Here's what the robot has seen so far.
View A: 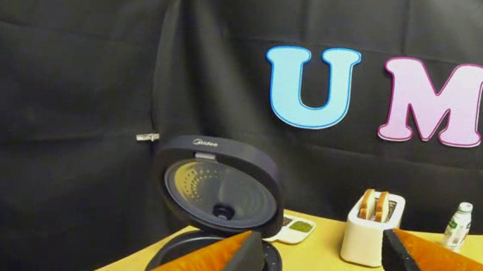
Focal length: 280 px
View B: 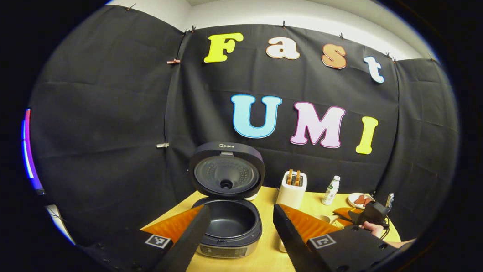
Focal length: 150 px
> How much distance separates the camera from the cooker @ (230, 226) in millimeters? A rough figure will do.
456 mm
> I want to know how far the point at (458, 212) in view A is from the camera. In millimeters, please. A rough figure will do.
529 mm
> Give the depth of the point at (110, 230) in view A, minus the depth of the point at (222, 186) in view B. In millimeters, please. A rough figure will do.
541 mm
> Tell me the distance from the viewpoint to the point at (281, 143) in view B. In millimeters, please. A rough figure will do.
944 mm
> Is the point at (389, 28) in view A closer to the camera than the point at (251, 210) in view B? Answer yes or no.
No
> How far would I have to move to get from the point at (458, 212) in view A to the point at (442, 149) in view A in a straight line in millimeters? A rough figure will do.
290 mm
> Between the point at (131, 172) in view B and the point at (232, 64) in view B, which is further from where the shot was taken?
The point at (232, 64) in view B
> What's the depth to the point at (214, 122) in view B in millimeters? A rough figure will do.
1016 mm
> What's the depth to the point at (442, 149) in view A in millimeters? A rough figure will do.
725 mm
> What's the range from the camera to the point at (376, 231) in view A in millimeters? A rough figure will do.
574 mm
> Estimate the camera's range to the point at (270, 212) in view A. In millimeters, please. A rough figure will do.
479 mm
